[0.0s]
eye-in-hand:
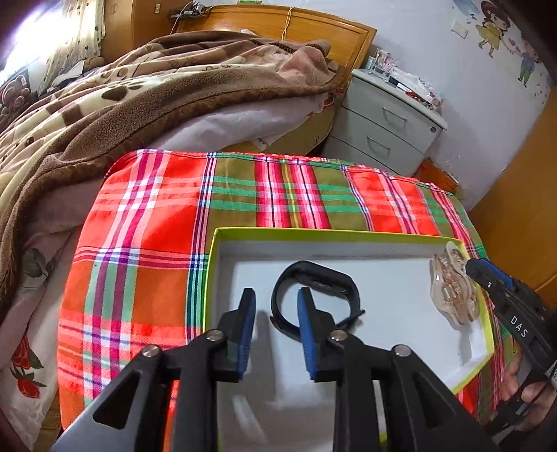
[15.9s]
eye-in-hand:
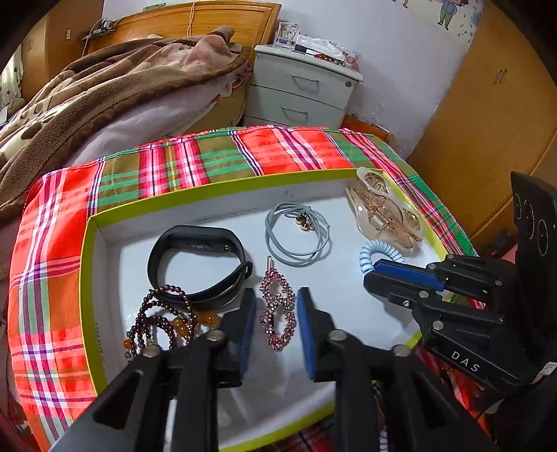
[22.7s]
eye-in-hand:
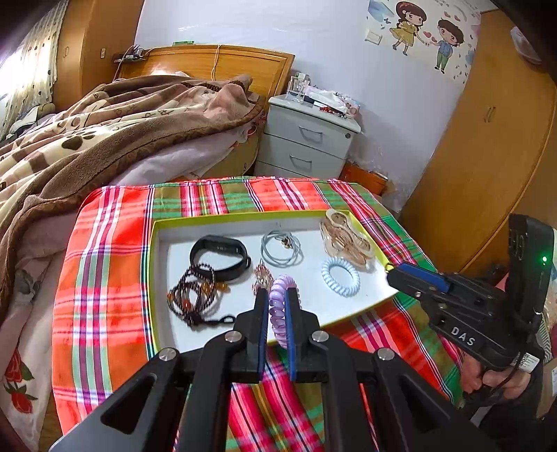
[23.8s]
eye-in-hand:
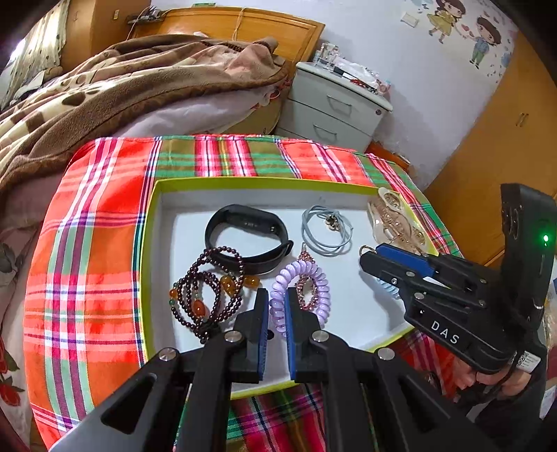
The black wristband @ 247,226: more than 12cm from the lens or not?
Yes
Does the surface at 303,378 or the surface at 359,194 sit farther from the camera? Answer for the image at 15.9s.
The surface at 359,194
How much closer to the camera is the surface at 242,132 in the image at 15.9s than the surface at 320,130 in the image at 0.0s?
47.4cm
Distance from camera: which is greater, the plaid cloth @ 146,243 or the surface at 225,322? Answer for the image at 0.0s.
The plaid cloth @ 146,243
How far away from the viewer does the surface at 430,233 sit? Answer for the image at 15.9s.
17.4cm
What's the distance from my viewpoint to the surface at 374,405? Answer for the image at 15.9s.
4.3cm
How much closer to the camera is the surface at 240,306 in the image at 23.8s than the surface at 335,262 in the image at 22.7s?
13.3cm
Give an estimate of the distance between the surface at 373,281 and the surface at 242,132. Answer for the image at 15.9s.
21.9cm
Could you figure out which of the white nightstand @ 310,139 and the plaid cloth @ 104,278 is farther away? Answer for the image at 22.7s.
The white nightstand
